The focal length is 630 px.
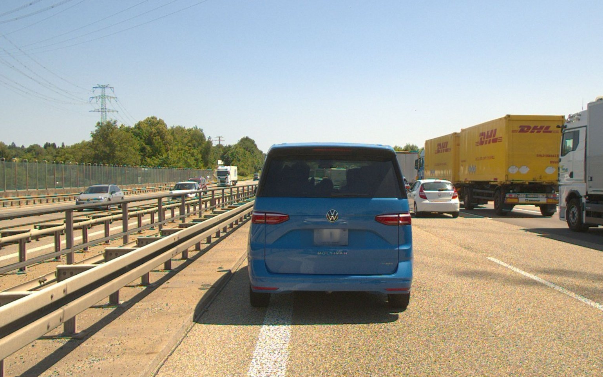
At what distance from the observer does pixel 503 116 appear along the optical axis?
26243 millimetres

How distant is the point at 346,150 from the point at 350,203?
1.85 feet

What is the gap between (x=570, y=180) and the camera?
19.4 meters

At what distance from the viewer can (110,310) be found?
22.3ft

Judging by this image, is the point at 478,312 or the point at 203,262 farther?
the point at 203,262

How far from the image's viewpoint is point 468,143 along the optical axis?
3188 centimetres

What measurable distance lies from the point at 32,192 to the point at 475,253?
50.0 metres

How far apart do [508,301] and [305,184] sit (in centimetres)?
300

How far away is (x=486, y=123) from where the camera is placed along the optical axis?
28.7 m

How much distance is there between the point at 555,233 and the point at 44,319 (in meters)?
16.2

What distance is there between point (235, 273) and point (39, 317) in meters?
5.72

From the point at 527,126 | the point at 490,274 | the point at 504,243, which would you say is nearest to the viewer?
the point at 490,274

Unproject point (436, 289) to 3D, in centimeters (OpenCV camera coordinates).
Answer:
(184, 131, 860)

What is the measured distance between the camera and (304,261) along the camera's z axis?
22.3 feet

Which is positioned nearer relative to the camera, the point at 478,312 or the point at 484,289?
the point at 478,312

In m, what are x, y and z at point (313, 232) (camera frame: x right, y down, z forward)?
(0.13, 0.44, 6.68)

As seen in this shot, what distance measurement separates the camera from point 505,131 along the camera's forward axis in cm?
2607

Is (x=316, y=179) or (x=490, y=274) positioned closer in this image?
(x=316, y=179)

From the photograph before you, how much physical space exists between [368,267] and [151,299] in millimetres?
2629

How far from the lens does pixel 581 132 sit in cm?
1872

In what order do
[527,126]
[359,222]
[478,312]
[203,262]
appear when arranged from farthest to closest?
[527,126] → [203,262] → [478,312] → [359,222]

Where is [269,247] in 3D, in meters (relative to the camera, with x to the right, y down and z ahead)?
(-0.34, 0.60, 6.86)

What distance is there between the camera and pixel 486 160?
28.7 m
